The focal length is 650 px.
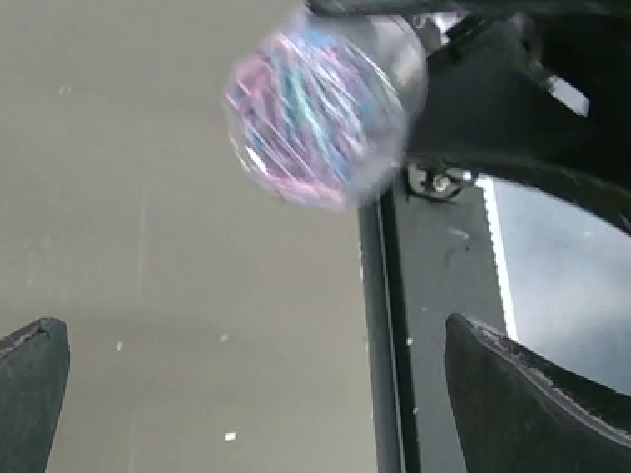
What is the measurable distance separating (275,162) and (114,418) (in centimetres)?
22.1

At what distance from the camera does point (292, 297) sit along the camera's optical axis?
1.522 ft

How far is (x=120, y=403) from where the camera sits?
0.363 meters

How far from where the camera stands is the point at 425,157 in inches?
9.88

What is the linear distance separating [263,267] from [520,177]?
0.240m

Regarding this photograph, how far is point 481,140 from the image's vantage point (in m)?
0.247

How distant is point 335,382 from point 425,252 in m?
0.152

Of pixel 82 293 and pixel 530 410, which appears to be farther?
pixel 82 293

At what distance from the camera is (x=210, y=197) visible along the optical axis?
0.449 meters

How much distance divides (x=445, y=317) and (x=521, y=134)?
12.48 inches

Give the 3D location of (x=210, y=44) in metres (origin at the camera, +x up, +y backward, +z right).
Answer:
(0.147, -0.495, -0.081)

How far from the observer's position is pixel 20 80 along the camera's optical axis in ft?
1.280

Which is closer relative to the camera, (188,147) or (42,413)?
(42,413)

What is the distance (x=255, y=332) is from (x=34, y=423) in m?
0.314

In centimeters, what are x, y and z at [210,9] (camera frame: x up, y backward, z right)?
(17.8, -50.7, -8.3)

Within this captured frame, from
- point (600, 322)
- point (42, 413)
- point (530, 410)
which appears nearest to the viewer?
point (530, 410)

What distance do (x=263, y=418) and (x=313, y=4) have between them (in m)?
0.285

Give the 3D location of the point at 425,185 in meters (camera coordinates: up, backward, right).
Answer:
(0.044, -0.579, 0.094)

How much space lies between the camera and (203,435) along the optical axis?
38.9 centimetres

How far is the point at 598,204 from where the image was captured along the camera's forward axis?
9.43 inches

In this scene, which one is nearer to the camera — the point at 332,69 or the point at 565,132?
the point at 332,69

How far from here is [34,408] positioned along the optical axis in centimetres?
12.3

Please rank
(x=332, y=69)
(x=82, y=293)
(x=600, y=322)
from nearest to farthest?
(x=332, y=69), (x=82, y=293), (x=600, y=322)
